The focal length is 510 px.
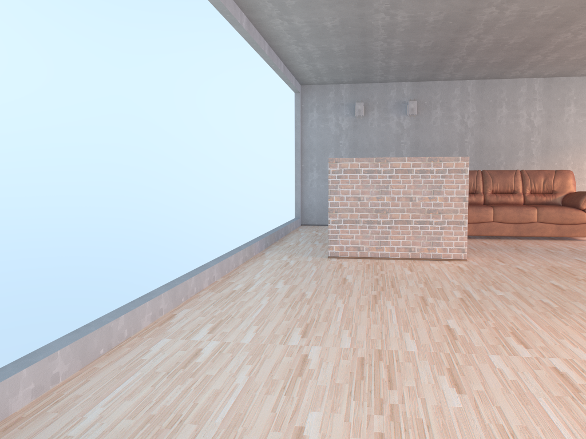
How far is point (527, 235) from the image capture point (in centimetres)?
686

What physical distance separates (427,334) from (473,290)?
1.26m

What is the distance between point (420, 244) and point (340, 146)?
4.01 meters

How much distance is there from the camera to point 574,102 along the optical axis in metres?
8.23

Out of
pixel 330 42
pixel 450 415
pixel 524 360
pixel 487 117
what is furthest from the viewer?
pixel 487 117

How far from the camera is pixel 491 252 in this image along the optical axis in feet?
18.9

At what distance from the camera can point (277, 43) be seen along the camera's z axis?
611 centimetres

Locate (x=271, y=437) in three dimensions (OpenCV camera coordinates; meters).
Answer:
(-0.07, 0.72, 1.67)

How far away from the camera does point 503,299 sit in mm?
3547

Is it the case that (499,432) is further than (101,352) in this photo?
No

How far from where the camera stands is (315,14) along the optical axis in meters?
5.04

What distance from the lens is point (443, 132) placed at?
8.59m

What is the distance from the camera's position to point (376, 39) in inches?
235

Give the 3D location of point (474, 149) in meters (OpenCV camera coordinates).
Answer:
(3.06, -1.18, 8.53)

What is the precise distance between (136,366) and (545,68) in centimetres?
750

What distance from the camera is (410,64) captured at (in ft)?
23.8

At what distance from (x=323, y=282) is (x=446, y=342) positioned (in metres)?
1.63

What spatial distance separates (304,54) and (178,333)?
190 inches

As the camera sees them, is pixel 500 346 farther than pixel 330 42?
No

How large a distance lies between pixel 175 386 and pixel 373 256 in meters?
3.51

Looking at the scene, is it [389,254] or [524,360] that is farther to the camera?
[389,254]

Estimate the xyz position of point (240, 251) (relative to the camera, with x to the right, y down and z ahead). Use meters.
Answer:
(-0.51, 0.31, 4.98)

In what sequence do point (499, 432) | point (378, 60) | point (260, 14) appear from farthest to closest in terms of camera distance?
point (378, 60) > point (260, 14) > point (499, 432)
